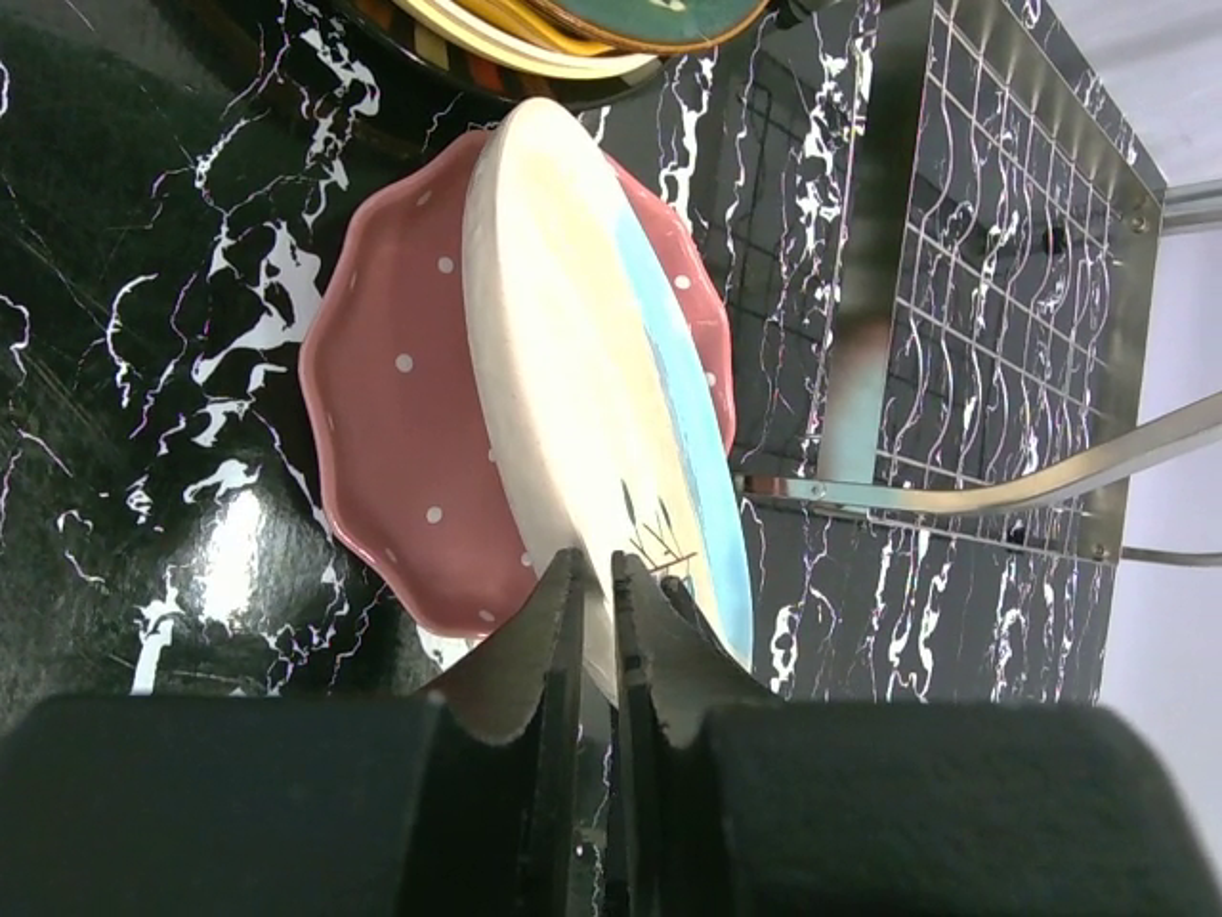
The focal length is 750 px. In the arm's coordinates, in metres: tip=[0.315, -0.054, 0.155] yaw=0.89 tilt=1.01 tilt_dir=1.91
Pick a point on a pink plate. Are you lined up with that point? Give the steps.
Pink plate: pixel (413, 495)
Where the gripper would land, going straight down: (359, 504)
Offset right in the picture: about 0.024 m
Offset up in the picture: about 0.001 m
Picture right, in the arm's axes = (cos(yaw), sin(yaw)) = (cos(0.89), sin(0.89)) = (0.629, 0.777)
Picture up, in the arm's axes = (-sin(yaw), cos(yaw)) = (-0.777, 0.629)
Move = offset right * picture right + offset up * picture up = 0.024 * (0.629, 0.777) + 0.001 * (-0.777, 0.629) = (0.014, 0.019) m
New position = tip + move = (0.315, -0.054) + (0.014, 0.019) = (0.329, -0.035) m
Distance to move = sqrt(0.014^2 + 0.019^2) = 0.024 m
Lined up (within 0.02 m)? 0.024 >= 0.02, so no
